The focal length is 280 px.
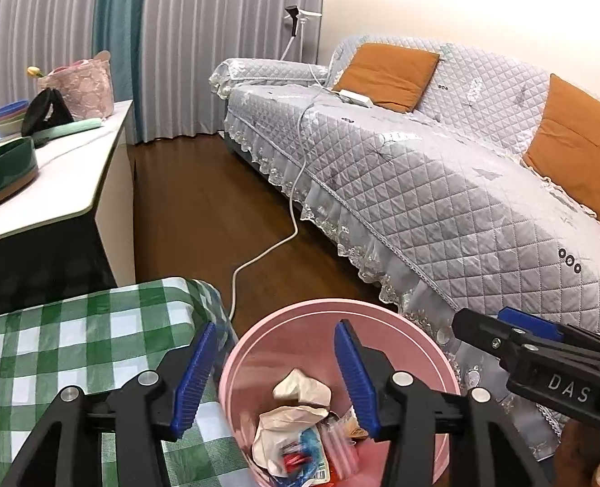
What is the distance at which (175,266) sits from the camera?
75.1 cm

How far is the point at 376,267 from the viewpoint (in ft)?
2.11

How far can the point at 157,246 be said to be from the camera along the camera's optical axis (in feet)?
2.67

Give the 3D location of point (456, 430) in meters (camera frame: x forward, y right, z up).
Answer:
(0.058, 0.047, -0.053)

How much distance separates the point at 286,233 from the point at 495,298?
2.317ft

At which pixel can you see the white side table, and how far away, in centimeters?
(64, 177), 24.7 centimeters

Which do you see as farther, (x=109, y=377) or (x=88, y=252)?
(x=88, y=252)

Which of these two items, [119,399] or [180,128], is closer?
[119,399]

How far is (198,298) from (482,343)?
11.47 inches

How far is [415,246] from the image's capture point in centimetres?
53.2

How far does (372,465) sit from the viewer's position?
32.4 centimetres

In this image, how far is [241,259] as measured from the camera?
32.31 inches

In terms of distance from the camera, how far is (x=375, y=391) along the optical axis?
7.1cm

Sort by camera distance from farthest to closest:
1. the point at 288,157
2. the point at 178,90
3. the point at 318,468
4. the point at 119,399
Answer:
the point at 178,90
the point at 288,157
the point at 318,468
the point at 119,399

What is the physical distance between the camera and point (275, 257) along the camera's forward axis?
33.07 inches

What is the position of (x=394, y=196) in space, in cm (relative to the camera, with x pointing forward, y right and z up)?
(55.8, 19.9, 9.8)

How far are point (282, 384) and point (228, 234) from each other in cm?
64.4

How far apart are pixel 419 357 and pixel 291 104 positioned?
84.4cm

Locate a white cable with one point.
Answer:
(291, 207)
